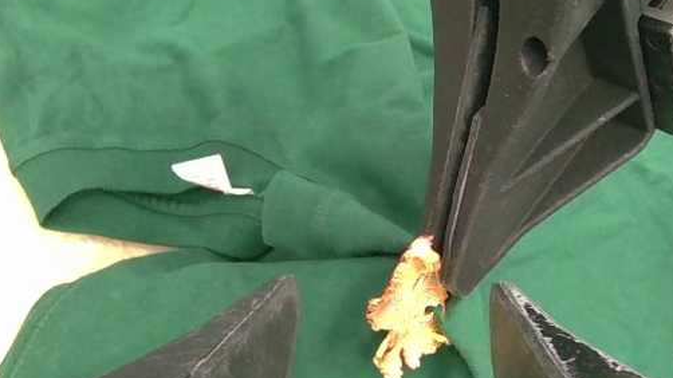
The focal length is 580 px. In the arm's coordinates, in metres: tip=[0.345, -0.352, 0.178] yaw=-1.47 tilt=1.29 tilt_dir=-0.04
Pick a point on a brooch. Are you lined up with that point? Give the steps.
Brooch: pixel (409, 310)
Where the gripper would land if lowered straight down: (369, 304)
Gap right in the image ≈ 0.014 m
Gap up in the image ≈ 0.001 m
Image right, in the arm's axes = (cos(yaw), sin(yaw)) = (cos(-1.47), sin(-1.47)) = (0.101, -0.995)
Image up, in the arm's axes = (-sin(yaw), cos(yaw)) = (0.995, 0.101)
Move = gap right × image right + gap up × image up = 0.014 × (0.101, -0.995) + 0.001 × (0.995, 0.101) = (0.002, -0.014) m
Target = tip + move = (0.345, -0.352) + (0.002, -0.014) = (0.347, -0.366) m
Length of the move = √(0.002² + (-0.014)²) = 0.014 m
Lined up (within 0.02 m)? 0.014 < 0.02, so yes
